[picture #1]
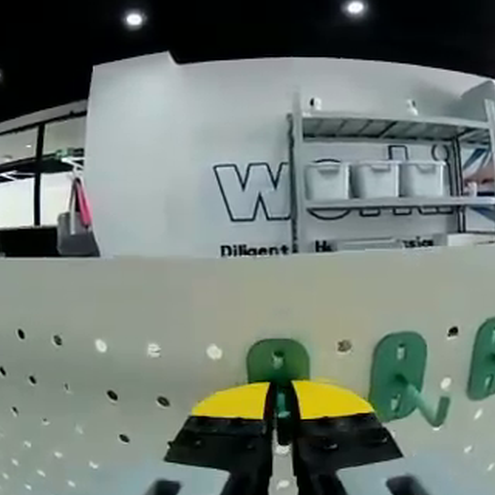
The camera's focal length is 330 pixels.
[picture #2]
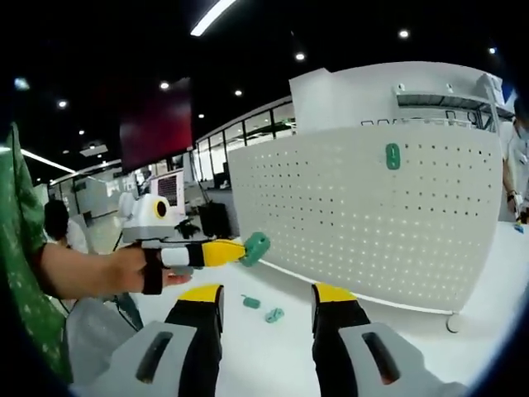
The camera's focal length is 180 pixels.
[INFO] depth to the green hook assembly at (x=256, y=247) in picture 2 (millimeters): 192
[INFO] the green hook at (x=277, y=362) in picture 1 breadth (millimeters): 25
